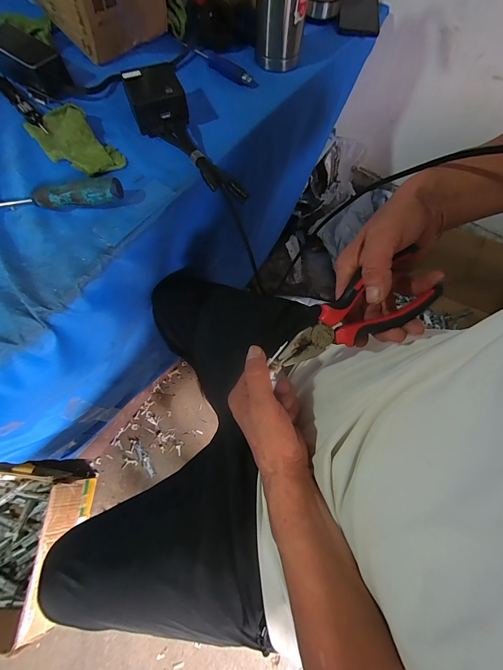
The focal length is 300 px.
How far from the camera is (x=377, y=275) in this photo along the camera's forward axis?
0.809 ft

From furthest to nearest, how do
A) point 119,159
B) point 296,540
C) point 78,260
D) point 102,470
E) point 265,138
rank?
point 102,470
point 265,138
point 119,159
point 78,260
point 296,540

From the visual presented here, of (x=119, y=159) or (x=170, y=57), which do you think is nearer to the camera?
(x=119, y=159)

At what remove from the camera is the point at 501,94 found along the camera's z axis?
0.609m

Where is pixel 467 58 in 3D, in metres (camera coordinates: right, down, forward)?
(0.431, -0.553, 0.593)

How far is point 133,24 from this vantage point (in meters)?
0.496

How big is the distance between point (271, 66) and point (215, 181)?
0.270 metres

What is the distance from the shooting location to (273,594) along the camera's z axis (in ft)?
0.945

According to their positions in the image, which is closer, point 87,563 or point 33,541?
point 87,563

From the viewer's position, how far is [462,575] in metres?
0.169

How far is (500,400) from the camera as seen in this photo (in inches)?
7.25

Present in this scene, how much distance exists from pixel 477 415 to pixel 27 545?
0.997 meters

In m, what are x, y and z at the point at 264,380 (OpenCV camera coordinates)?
(0.012, 0.041, 0.265)

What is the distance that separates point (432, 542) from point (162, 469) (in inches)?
31.38

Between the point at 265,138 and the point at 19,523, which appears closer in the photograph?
the point at 265,138

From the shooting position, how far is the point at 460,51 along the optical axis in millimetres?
591

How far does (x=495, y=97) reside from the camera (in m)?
0.617

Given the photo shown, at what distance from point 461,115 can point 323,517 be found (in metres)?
0.882

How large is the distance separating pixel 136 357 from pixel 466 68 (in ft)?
2.962

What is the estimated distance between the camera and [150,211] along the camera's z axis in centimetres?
38.8

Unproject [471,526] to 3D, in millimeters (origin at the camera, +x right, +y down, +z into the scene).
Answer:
(128, 111, 173)

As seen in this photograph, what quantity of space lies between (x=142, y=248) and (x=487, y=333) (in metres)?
0.396

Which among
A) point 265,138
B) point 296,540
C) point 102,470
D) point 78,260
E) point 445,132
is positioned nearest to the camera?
point 296,540
